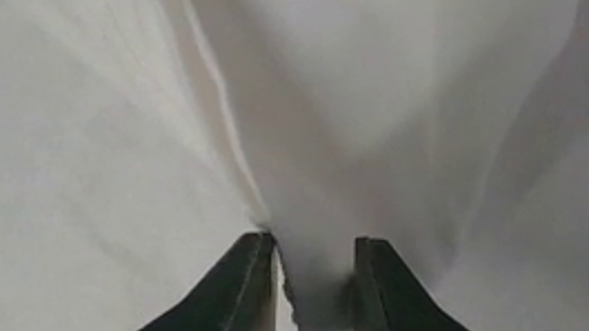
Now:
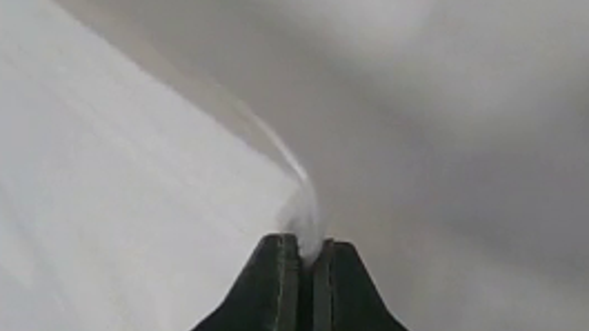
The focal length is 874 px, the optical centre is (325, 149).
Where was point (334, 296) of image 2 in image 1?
on the gripper
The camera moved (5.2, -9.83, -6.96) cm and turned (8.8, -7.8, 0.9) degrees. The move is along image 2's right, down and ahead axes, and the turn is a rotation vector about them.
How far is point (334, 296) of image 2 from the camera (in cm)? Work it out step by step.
Same point in image 1: it moves with the camera, so can't triangulate
Depth ≈ 10.9 cm
